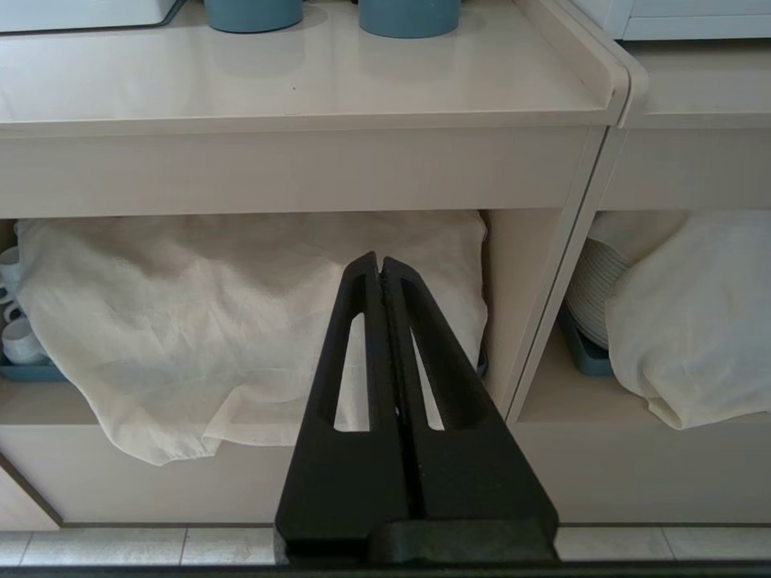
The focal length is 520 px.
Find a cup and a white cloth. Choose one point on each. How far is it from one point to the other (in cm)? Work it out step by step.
Cup: pixel (22, 346), depth ≈ 83.6 cm
White cloth: pixel (178, 303), depth ≈ 76.7 cm
Offset in the image plane ≈ 28.5 cm
Depth offset = 83.6 − 76.7 = 6.9 cm
Straight-line distance = √(offset in the image plane² + depth offset²) = √(28.5² + 6.9²) = 29.3 cm
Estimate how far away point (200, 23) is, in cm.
65.2
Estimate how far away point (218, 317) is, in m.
0.769
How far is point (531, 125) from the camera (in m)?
0.457
